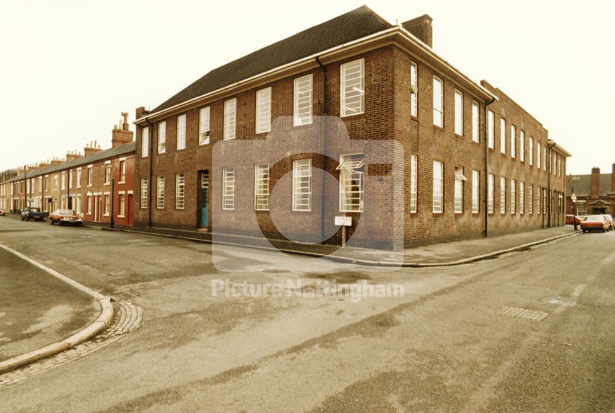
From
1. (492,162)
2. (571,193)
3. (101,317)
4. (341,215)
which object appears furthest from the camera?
(571,193)

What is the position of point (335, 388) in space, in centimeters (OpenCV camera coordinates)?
(26, 170, 337)

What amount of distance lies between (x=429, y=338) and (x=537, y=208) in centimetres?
3235

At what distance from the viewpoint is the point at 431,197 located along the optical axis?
638 inches

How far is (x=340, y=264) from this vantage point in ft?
36.9

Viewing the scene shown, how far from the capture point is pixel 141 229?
25777 millimetres

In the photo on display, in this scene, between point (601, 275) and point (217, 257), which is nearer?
point (601, 275)

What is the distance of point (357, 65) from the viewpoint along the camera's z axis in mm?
15257

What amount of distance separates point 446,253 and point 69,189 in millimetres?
48635

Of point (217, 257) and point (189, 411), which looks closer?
point (189, 411)

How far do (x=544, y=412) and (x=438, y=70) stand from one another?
653 inches

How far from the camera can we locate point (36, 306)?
6.10m

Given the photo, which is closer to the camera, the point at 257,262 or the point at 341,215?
the point at 257,262

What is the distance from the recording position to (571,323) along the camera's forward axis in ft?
17.4

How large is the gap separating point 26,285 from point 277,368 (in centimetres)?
680

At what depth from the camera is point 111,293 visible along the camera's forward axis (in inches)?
288

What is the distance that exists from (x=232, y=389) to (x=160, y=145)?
87.6 feet

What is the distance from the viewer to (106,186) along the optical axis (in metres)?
36.8

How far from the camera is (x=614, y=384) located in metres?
3.46

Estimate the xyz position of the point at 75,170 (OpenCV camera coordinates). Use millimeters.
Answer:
(-28580, -4427, 44650)

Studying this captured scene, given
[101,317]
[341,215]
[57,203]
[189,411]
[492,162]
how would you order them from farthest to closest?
[57,203] > [492,162] > [341,215] > [101,317] > [189,411]

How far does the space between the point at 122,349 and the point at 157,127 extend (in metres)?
26.1

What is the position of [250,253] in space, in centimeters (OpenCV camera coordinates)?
(-214, 177, 1367)
